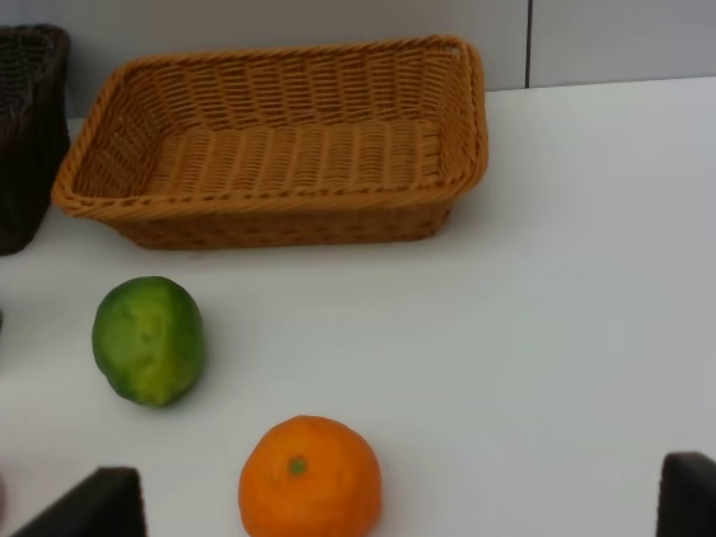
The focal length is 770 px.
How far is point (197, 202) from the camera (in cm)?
50.3
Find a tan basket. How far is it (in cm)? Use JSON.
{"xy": [276, 146], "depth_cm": 65.4}
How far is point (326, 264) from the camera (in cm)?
54.9
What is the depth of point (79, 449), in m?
0.46
